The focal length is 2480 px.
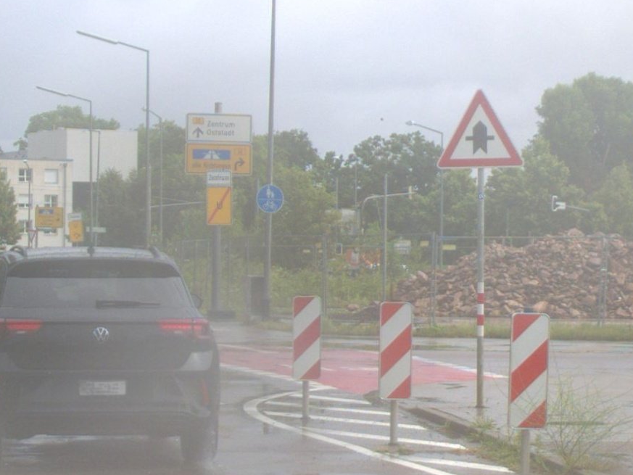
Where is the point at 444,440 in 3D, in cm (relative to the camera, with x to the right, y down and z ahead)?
(101, 159, 1954)

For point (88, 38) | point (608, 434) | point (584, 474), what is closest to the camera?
point (584, 474)

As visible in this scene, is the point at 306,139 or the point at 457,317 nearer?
the point at 457,317

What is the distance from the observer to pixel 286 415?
73.9 ft

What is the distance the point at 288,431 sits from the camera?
73.9 feet

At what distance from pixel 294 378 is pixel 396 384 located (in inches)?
136

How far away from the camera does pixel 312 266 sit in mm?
19451

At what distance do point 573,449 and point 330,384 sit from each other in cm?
195

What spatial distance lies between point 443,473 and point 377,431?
612mm

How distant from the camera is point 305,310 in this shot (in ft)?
74.2

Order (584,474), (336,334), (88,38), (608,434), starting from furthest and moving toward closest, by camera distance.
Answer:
(88,38) > (336,334) > (608,434) > (584,474)

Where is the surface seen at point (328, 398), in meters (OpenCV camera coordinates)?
(0.09, 1.25, 19.39)

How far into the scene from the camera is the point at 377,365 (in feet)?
63.7

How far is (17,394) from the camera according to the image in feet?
54.4

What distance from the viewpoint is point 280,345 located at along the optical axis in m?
19.4

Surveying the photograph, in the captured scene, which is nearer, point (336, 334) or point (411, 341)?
point (411, 341)

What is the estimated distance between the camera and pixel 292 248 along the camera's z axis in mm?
22583

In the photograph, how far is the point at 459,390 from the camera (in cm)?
1935

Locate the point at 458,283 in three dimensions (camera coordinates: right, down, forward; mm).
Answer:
(1106, 357, 19365)

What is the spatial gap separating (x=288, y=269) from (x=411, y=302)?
3420 mm

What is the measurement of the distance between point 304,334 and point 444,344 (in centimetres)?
333

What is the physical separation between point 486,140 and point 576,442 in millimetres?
4847
